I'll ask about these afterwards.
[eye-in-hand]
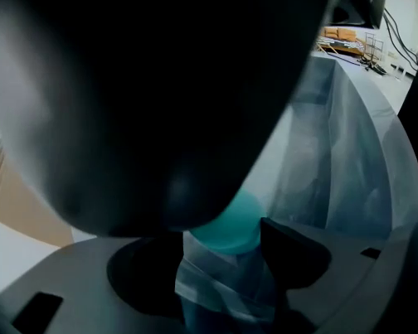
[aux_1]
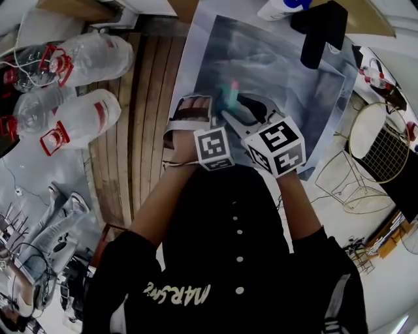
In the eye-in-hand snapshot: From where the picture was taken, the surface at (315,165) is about 179 mm away.
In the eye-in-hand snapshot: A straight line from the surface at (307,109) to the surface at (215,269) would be 399 mm long.
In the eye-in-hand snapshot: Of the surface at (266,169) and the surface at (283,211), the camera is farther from the surface at (266,169).
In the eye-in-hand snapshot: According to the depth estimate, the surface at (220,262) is 174 mm from the camera.
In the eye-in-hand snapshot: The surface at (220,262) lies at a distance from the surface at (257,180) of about 155 mm.
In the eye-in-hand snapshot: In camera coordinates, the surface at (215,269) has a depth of 173 mm.
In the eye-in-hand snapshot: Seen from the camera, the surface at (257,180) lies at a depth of 221 mm.
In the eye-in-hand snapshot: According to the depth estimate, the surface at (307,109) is 241 mm from the camera.
